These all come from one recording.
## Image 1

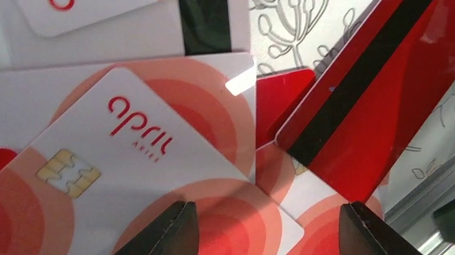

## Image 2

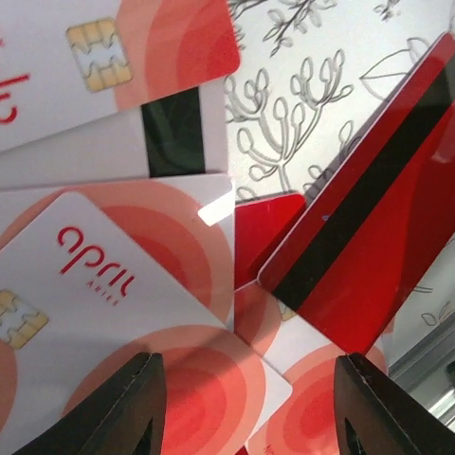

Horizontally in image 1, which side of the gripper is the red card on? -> Right
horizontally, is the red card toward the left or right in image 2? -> Right
